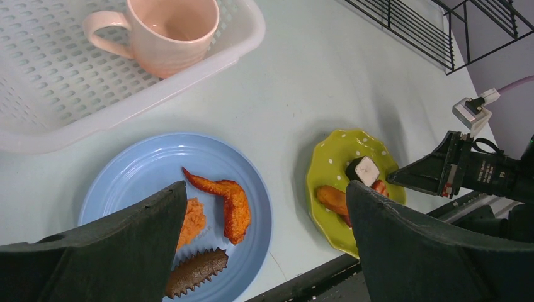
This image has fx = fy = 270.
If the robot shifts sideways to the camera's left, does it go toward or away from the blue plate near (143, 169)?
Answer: Toward
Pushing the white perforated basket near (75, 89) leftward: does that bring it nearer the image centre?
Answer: No
